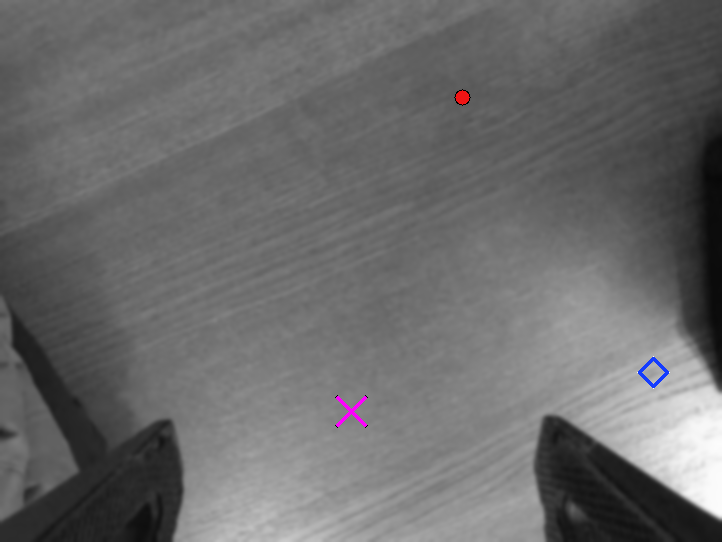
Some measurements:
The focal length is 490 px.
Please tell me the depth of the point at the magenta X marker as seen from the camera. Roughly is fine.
Close to 0.31 meters.
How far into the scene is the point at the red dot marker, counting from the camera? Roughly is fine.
0.29 meters from the camera.
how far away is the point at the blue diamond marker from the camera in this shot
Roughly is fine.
It's about 0.30 meters away.
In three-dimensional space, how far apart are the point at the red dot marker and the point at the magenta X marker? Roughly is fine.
That's roughly 0.20 meters.
